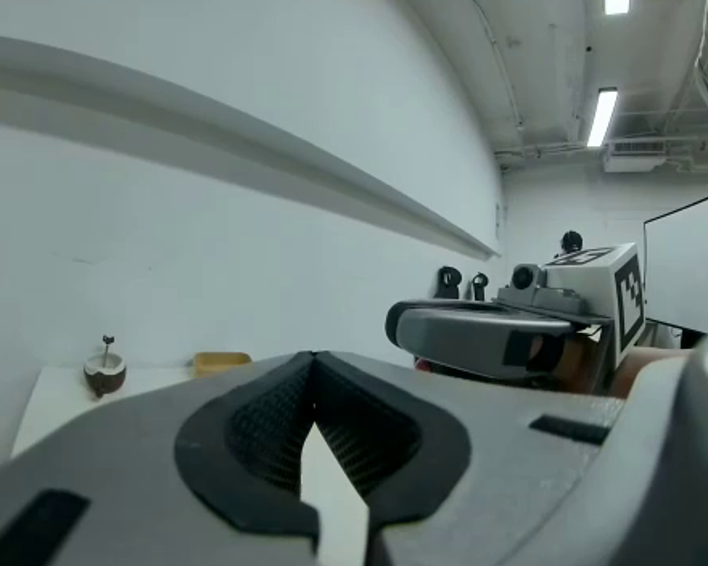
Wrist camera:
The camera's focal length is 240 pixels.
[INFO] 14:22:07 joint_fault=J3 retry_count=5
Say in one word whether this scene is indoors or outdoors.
Indoors
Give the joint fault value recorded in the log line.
The joint fault is J3.
nearer the camera? the spot at (108,341) or the point at (274,76)
The spot at (108,341).
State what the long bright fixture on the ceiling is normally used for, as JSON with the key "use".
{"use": "lighting the room"}
What is the distance between the camera and the point at (238,172) (inches)?
26.1 inches.
distance camera the tan block at (219,362)
Answer in inches.
26.9 inches.
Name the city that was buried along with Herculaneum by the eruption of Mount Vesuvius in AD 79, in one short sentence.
The city of Pompeii was buried by that eruption.
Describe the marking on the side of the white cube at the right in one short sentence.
It has a black and white square pattern like a fiducial marker.
